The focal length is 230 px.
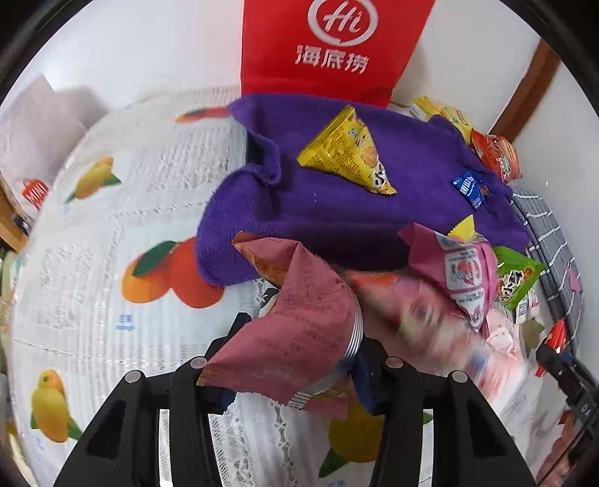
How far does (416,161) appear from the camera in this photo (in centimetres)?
24.6

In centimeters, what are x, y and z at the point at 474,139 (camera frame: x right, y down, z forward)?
(35.5, -24.0, 30.3)

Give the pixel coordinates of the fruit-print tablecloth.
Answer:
(93, 232)

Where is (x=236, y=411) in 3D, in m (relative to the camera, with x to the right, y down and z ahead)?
(-0.034, 0.087, 0.108)

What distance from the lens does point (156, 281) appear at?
0.453 ft

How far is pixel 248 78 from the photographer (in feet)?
0.74

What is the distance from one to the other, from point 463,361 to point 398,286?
6.0cm

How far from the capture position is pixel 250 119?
0.18m

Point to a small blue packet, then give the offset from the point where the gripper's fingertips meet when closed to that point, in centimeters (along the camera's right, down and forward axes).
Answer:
(472, 188), offset (23.0, -12.8, 9.2)

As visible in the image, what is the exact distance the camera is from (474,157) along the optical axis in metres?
0.25

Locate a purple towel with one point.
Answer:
(337, 209)

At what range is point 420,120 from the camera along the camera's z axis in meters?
0.26

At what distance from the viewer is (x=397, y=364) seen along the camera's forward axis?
2.89 inches

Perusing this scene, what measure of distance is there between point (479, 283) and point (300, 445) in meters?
0.14

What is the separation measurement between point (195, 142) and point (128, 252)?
0.14 m

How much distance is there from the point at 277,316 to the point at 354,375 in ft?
0.13

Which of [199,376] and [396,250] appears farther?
[396,250]

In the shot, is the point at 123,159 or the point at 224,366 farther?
the point at 123,159

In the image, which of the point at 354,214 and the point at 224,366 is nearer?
the point at 224,366

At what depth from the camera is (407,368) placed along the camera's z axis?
71 mm

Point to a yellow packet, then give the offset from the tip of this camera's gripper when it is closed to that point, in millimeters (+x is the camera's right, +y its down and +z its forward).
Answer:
(347,153), offset (44, -124, 44)

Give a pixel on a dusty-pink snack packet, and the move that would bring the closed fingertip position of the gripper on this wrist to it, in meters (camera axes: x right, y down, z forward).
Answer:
(292, 333), offset (-0.001, -0.009, -0.053)
